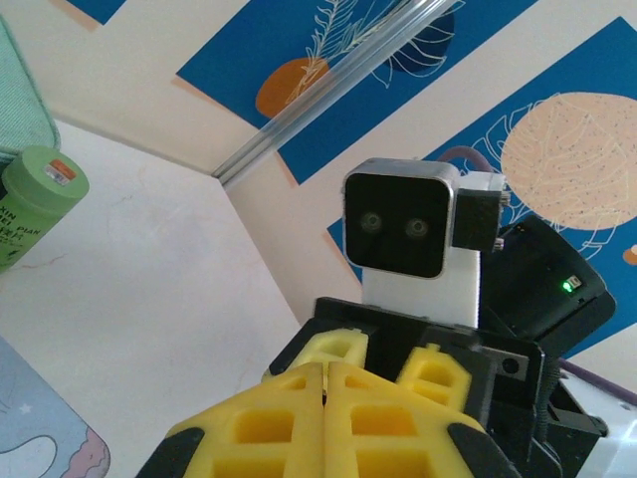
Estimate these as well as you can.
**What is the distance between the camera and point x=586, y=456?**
~22.2 centimeters.

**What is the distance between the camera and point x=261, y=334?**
~60.1 centimeters.

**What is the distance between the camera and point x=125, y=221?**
~49.5 centimeters.

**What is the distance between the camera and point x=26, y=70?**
~36.0 centimeters.

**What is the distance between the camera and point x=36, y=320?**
~32.4 centimeters.

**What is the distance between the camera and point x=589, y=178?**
~64.3 centimeters.

